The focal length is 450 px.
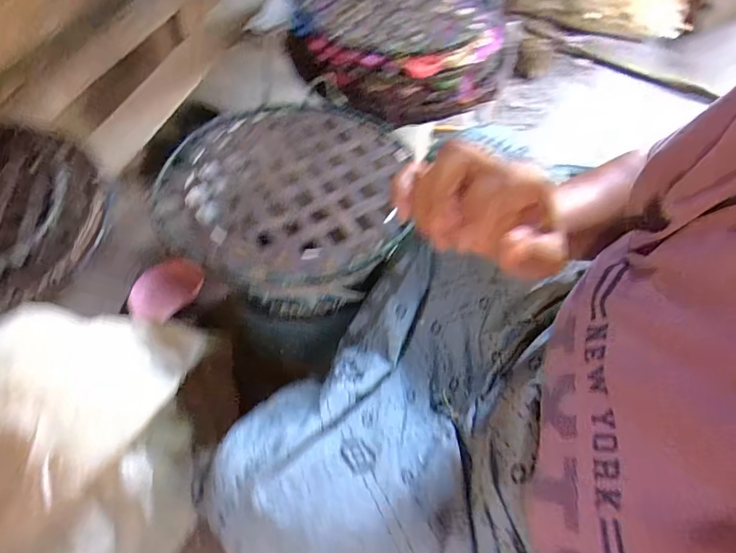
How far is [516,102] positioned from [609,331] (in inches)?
51.38

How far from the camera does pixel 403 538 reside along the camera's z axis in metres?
0.425

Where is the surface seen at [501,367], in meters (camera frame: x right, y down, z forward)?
(0.152, 0.104, 0.536)

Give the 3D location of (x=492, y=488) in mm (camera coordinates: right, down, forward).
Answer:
(112, 194, 426)

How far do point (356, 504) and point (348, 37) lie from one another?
2.601 ft

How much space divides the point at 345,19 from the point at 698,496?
0.894 metres

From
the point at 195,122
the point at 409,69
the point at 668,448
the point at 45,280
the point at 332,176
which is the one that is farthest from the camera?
the point at 195,122

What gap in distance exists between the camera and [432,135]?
4.071 feet

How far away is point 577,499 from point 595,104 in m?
1.491

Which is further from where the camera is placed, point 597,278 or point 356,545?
point 356,545

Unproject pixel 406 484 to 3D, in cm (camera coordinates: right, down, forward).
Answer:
(3.7, 20.9, 46.0)

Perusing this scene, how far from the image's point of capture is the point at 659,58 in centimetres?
163.7

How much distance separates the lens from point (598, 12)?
170.8 cm

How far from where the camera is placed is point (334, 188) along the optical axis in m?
0.610

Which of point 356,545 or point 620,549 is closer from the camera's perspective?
point 620,549

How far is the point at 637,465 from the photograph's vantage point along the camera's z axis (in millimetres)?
248

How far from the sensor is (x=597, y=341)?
296mm

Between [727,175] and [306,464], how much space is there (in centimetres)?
39.4

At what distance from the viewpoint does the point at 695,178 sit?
0.890 feet

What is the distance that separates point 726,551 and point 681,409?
0.203 ft

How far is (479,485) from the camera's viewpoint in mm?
445

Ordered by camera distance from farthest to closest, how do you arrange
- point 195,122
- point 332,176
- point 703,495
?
point 195,122, point 332,176, point 703,495

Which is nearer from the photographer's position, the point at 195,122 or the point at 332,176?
the point at 332,176
